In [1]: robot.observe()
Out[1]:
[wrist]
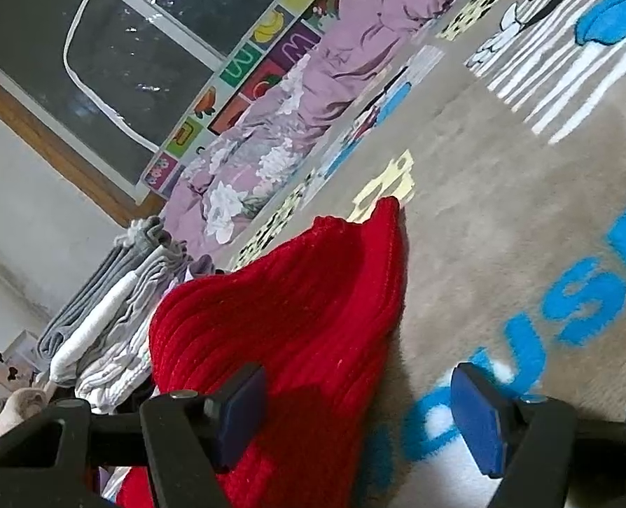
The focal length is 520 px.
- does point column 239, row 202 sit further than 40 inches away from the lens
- yep
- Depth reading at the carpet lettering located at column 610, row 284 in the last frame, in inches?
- roughly 4.5 inches
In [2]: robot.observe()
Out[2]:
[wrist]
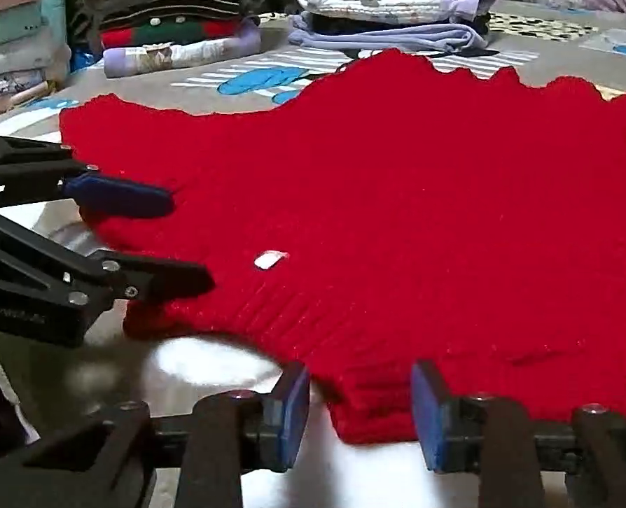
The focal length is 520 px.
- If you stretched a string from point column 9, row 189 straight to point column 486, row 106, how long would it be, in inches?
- roughly 11.8 inches
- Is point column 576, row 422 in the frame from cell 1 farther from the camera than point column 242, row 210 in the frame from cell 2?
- nope
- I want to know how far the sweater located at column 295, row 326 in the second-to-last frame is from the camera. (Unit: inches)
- roughly 7.6 inches
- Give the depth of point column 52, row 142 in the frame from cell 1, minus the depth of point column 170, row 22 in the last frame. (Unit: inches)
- 53.7 inches
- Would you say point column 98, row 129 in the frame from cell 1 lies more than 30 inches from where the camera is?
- yep
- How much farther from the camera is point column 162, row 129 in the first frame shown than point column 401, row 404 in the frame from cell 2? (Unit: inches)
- 68.5 inches
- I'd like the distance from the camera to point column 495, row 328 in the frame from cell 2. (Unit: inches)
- roughly 6.0 inches
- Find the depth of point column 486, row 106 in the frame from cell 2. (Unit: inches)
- roughly 13.3 inches
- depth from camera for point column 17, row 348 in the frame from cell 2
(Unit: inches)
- roughly 8.0 inches
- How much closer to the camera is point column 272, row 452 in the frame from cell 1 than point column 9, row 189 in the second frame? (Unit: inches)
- 3.0 inches
